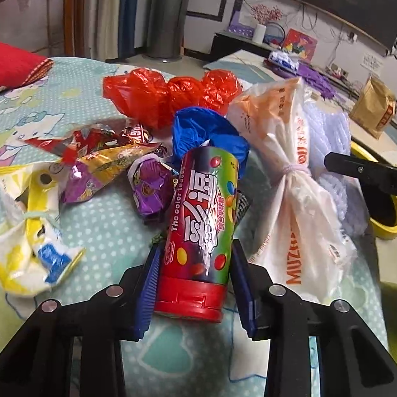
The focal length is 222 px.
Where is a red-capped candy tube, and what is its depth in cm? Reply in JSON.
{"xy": [203, 213], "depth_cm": 10.4}
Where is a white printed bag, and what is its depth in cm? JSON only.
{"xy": [297, 199], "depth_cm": 12.0}
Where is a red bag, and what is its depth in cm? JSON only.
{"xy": [164, 95], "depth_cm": 17.6}
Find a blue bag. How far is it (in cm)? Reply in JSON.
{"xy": [207, 130], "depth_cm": 16.1}
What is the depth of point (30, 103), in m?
0.231
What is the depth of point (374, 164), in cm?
10.1
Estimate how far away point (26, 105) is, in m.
0.226
